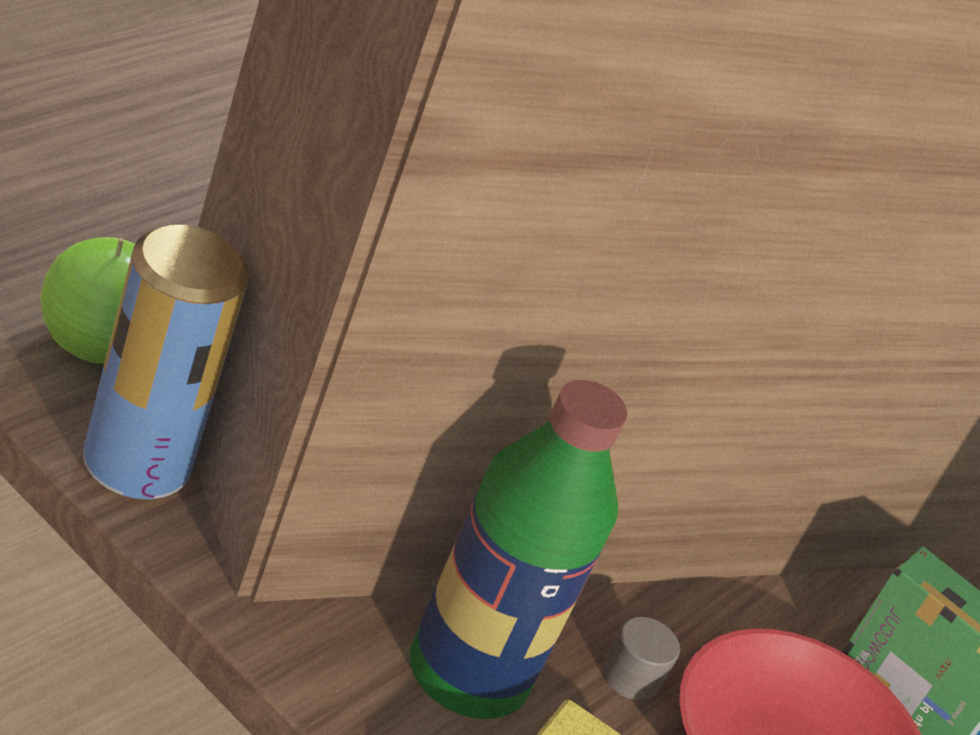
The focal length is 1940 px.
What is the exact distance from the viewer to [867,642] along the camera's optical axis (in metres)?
0.97

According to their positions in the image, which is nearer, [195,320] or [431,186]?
[431,186]

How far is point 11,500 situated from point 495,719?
4.335 feet

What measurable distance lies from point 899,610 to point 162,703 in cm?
117.3

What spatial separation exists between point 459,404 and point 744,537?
217 millimetres

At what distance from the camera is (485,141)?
75.5cm

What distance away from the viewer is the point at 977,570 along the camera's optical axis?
3.582 ft

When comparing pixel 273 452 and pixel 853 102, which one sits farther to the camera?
pixel 273 452

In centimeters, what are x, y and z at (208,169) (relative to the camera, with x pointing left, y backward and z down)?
(16.7, -115.1, -11.7)

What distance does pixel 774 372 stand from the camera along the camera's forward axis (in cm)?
91.5

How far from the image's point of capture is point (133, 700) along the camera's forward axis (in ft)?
6.43

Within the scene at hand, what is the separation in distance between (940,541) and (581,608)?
22.5 cm

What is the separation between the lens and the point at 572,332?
0.85 meters

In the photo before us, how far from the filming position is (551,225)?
79.9 centimetres

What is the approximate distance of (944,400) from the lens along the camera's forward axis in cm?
97.6

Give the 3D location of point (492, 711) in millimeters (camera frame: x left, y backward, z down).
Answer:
(-1, -894, 159)

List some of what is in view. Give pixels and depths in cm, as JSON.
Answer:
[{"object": "can", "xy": [164, 361], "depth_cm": 87.1}, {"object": "bottle", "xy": [522, 558], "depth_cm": 83.0}]
